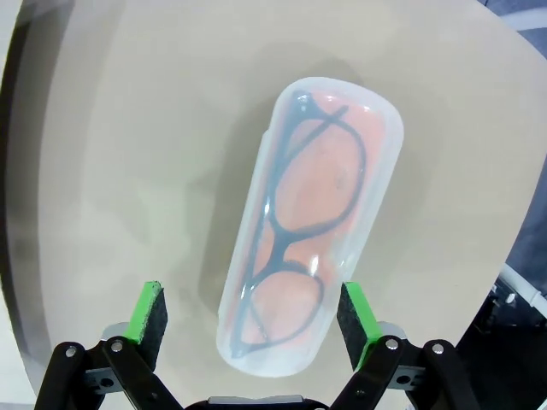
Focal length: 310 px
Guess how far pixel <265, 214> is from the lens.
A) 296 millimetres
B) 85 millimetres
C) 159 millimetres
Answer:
C) 159 millimetres
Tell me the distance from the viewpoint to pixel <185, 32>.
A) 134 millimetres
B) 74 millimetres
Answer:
A) 134 millimetres
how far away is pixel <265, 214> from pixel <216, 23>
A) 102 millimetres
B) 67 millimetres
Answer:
A) 102 millimetres
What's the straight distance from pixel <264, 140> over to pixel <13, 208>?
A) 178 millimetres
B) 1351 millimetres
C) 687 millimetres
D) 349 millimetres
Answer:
A) 178 millimetres
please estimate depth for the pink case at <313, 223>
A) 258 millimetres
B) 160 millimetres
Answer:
B) 160 millimetres
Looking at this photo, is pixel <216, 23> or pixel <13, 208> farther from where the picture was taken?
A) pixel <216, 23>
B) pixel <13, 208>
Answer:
B) pixel <13, 208>
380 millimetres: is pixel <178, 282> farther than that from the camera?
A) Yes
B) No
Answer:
B) No
